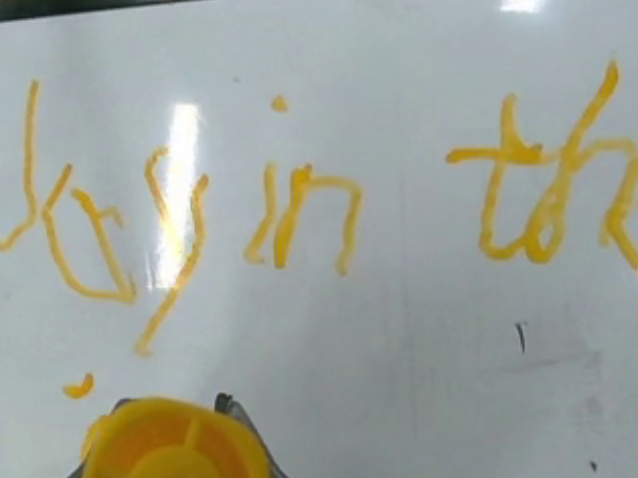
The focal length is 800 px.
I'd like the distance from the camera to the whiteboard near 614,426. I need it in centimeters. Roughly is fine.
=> 18 cm.
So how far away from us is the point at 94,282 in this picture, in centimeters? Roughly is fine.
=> 21 cm.
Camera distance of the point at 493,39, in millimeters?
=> 176 mm.
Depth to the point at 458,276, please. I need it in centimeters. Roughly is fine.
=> 19 cm.
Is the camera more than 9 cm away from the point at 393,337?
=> Yes.
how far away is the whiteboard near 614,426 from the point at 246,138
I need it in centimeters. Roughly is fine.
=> 11 cm.
